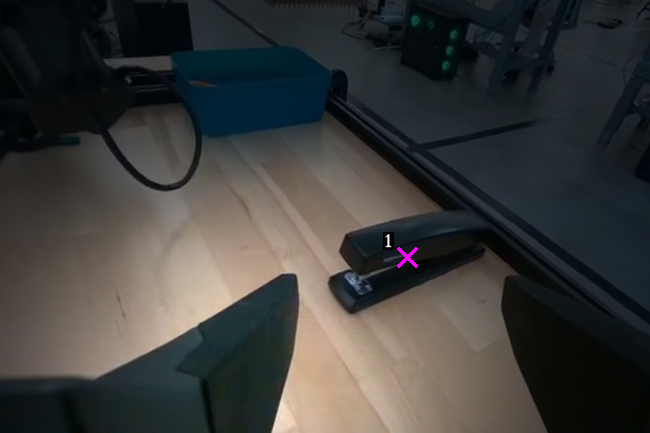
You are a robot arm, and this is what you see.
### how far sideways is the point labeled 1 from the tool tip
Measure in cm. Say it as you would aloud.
Two centimetres right.

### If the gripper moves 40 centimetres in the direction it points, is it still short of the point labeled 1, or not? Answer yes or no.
No.

